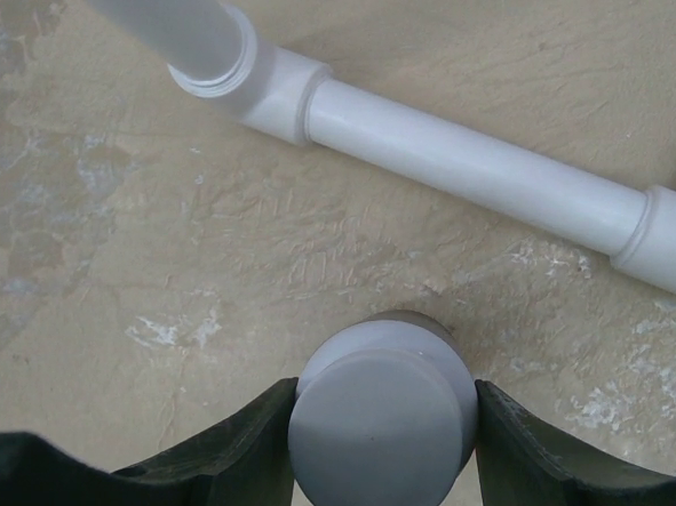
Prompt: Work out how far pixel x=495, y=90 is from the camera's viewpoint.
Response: about 20.0 centimeters

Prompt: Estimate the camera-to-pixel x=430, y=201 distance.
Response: about 20.5 centimeters

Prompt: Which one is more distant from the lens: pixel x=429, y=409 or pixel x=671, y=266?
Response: pixel x=671, y=266

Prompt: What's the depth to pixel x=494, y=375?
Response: about 19.6 centimeters

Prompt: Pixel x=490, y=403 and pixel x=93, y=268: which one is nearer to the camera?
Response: pixel x=490, y=403

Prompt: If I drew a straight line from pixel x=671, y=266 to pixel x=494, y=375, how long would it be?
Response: about 7.8 centimeters

